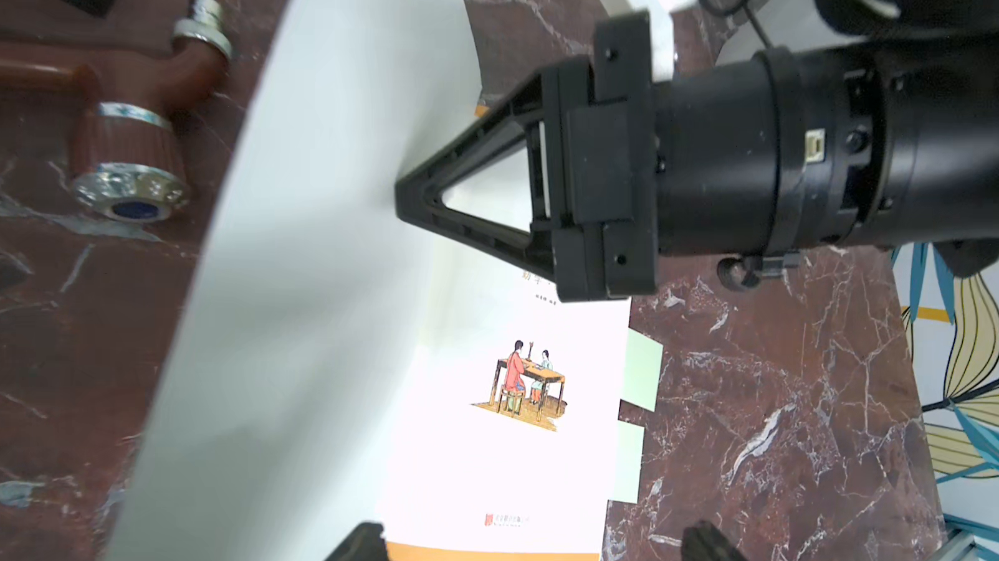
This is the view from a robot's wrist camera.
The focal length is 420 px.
1. Suppose one were moved onto the camera's line of sight to the other, both keeping their distances. Which of the pale green paper sticky note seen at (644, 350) or the brown nozzle would do the blocking?
The brown nozzle.
2. Passing an item from the spot of the pale green paper sticky note to the spot of the brown nozzle, which image direction does it move: left or right?
Left.
3. If I put my fingers on the left side of the pale green paper sticky note, from the camera's view, are they between the pale green paper sticky note and the brown nozzle?
Yes.
4. Would it be incorrect to say the brown nozzle sits farther from the lens than the pale green paper sticky note?
Yes.
